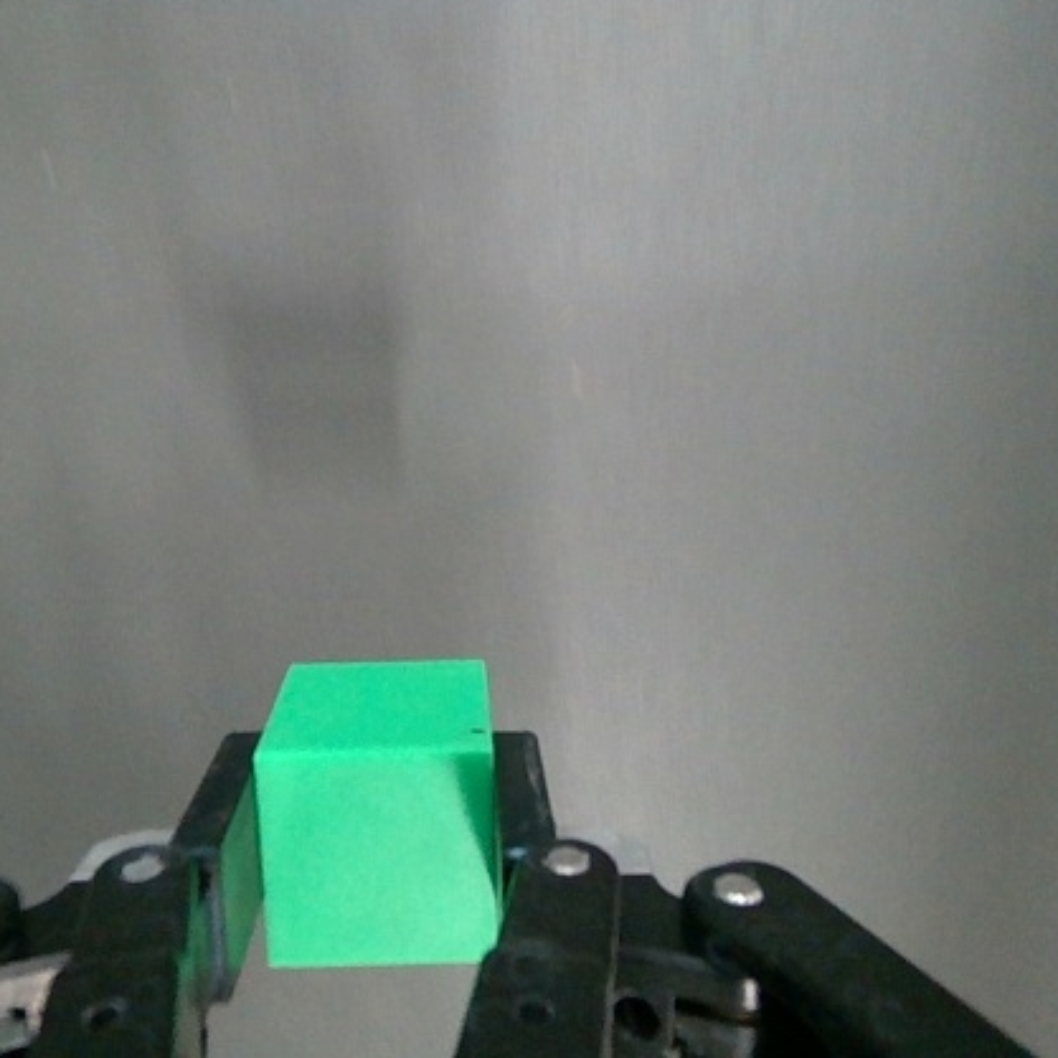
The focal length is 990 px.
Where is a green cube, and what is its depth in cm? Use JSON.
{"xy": [376, 823], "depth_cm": 13.7}
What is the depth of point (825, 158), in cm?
23.0
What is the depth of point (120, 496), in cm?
25.1
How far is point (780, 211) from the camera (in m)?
0.233
